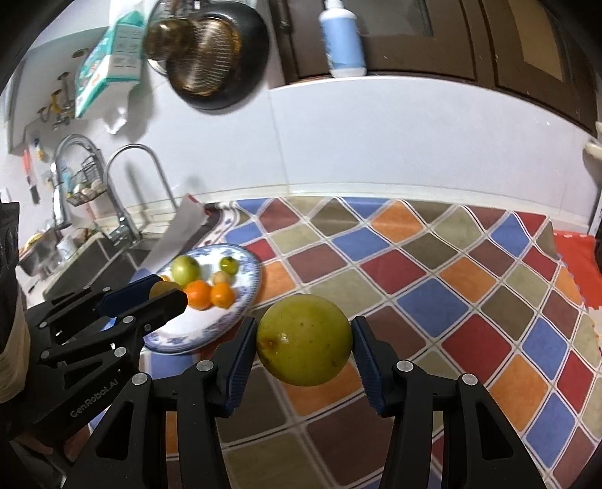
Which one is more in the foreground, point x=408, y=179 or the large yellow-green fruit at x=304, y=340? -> large yellow-green fruit at x=304, y=340
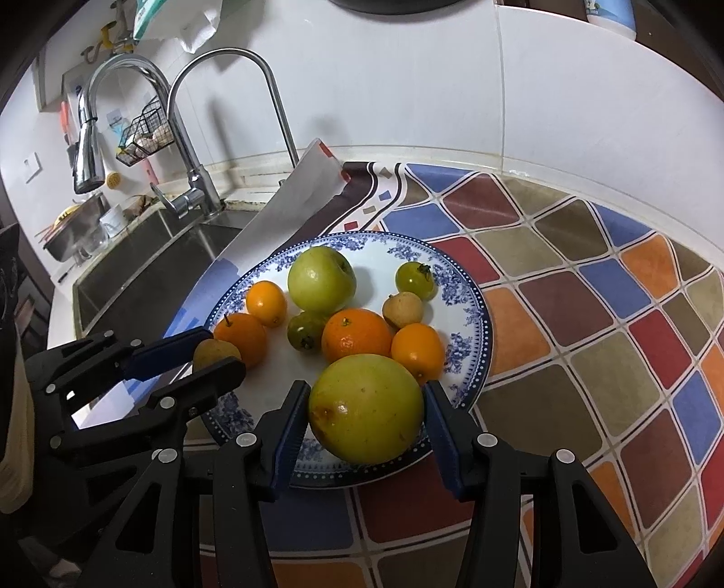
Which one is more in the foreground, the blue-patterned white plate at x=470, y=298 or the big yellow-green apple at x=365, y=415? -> big yellow-green apple
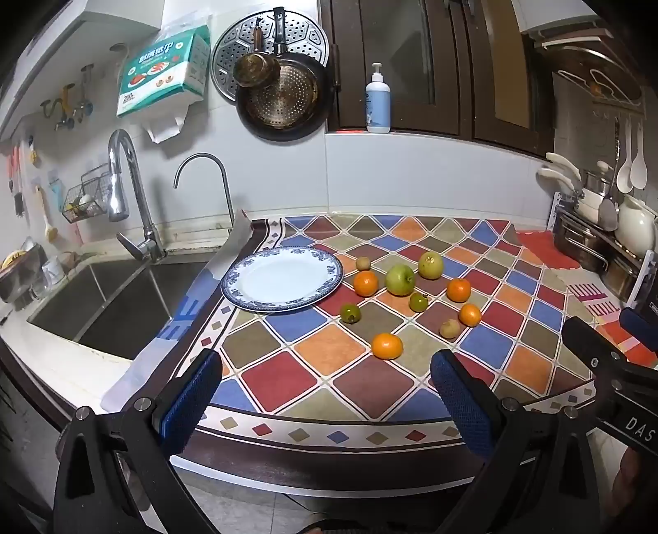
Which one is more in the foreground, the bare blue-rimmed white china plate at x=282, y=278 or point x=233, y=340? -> point x=233, y=340
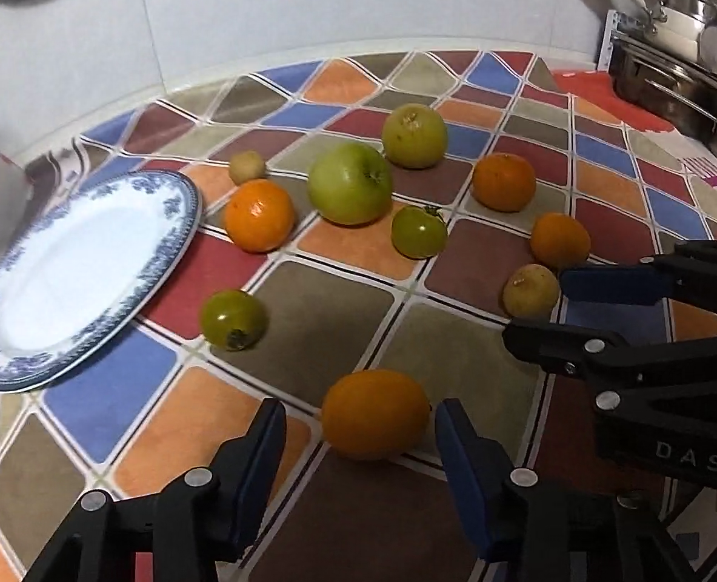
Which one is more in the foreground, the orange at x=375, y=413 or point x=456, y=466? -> point x=456, y=466
